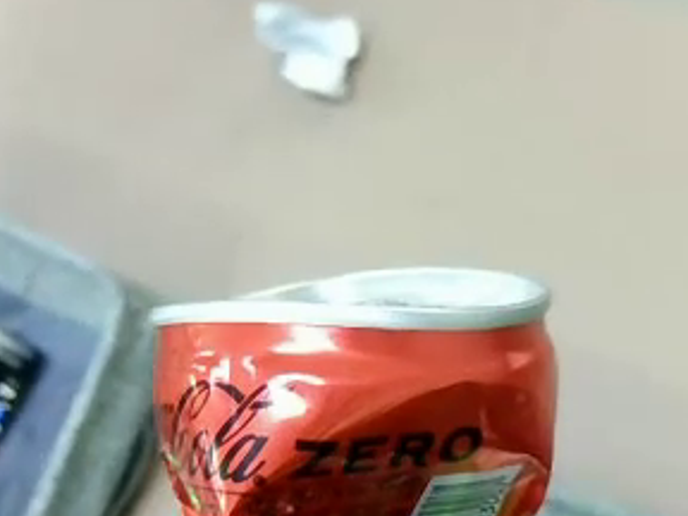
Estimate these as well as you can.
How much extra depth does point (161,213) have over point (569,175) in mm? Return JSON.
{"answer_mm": 77}
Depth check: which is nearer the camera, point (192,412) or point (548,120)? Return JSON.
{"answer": "point (192,412)"}
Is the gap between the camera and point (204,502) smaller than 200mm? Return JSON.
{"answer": true}
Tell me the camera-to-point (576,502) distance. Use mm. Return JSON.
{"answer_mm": 353}
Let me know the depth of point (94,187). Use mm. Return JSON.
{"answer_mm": 566}
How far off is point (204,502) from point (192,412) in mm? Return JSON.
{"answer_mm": 11}
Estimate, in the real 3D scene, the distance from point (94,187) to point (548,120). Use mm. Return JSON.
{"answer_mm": 294}
